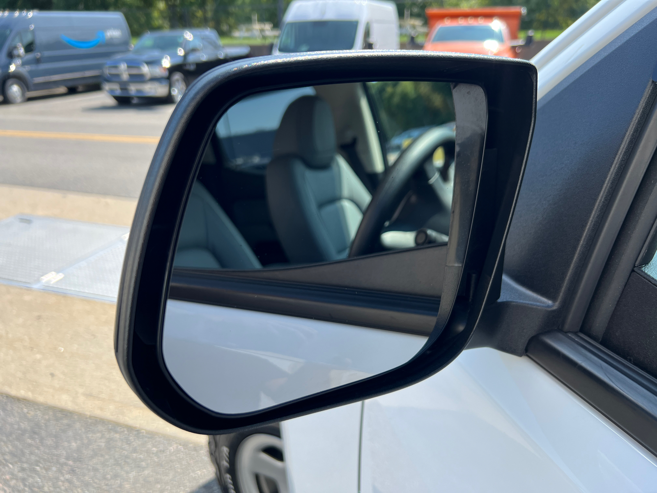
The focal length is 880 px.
Say the depth of pixel <220, 422>.
(A) 18.6 in
(B) 7.6 in
(C) 4.9 in
(D) 11.9 in
A

Give the depth of the black mirror housing relative to the camera.
(A) 18.8 in
(B) 36.3 in
A

From the camera, how far is pixel <278, 359>?
(A) 39.5 in
(B) 20.5 in
B

Depth of pixel <258, 335> from the viewer?
(A) 13.8 in
(B) 9.0 in
(C) 21.2 in
C

What distance separates pixel <373, 263> from the camera?
(A) 21.0 in
(B) 9.9 in
(C) 14.4 in
(D) 30.5 in
A

In three-dimensional space, how far apart are pixel <220, 422> and the black mirror housing at <462, 251>?
(A) 29.3 in
(B) 63.3 in
(C) 13.6 in
(D) 6.3 in
D

